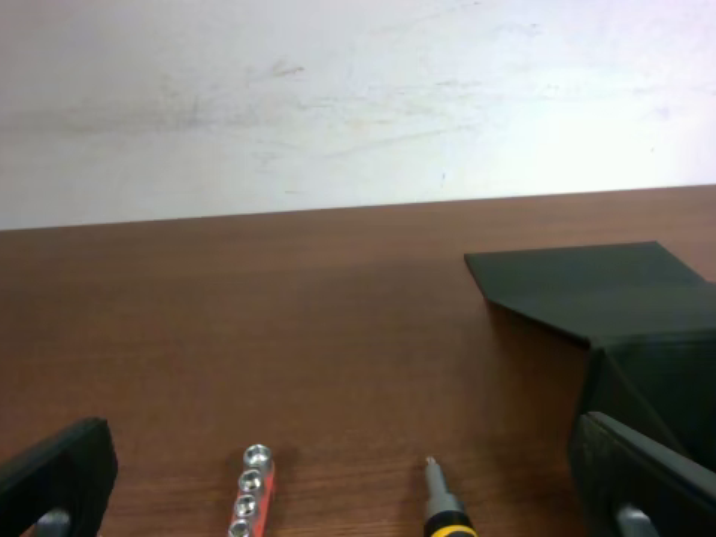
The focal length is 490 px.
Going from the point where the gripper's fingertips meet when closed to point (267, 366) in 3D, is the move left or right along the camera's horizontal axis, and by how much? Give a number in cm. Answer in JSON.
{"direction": "left", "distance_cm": 6.6}

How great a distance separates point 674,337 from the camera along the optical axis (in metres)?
0.257

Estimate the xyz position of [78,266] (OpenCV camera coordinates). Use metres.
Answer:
(-0.307, -0.002, 0.522)

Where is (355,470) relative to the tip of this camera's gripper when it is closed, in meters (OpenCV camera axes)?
(0.002, 0.087, 0.193)

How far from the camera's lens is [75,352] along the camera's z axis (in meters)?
0.392

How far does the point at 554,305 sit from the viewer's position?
15.93 inches

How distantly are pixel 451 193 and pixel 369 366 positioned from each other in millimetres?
337

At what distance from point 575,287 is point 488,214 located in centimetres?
17.7

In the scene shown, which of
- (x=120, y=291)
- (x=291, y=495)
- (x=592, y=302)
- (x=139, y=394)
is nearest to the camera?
(x=291, y=495)

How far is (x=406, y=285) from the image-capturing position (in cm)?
46.3

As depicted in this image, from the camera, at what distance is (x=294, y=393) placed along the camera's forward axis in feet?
1.132

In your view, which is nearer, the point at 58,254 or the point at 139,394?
the point at 139,394

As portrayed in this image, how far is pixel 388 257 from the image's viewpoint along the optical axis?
514 mm

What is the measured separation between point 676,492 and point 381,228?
512 millimetres

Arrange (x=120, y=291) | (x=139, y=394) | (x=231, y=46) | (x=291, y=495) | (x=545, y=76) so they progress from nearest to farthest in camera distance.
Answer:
1. (x=291, y=495)
2. (x=139, y=394)
3. (x=120, y=291)
4. (x=231, y=46)
5. (x=545, y=76)

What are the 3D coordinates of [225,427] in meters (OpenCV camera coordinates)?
(-0.088, 0.106, 0.319)

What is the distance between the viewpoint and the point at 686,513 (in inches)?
2.60

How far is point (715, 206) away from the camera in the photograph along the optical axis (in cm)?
58.8

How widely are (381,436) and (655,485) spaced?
251 mm

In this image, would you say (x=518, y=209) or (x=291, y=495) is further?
(x=518, y=209)

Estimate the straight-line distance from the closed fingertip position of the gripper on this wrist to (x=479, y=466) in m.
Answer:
0.223

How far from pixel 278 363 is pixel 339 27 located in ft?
1.229

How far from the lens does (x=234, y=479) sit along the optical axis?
285mm

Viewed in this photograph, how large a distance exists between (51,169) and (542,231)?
0.589m

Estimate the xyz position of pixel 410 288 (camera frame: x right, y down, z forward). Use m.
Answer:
(0.050, 0.019, 0.460)

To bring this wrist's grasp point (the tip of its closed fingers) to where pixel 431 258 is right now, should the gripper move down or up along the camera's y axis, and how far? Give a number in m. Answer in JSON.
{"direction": "up", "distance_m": 0.044}

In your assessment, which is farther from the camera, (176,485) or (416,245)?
(416,245)
